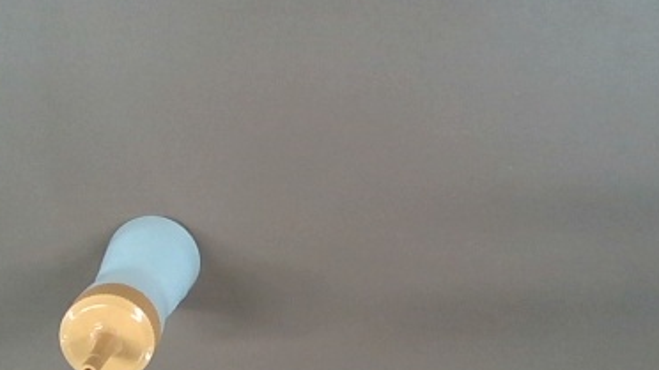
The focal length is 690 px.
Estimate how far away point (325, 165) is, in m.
0.511
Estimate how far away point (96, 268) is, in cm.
52.8
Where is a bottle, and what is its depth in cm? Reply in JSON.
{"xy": [149, 266], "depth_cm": 43.4}
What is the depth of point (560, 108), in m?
0.504
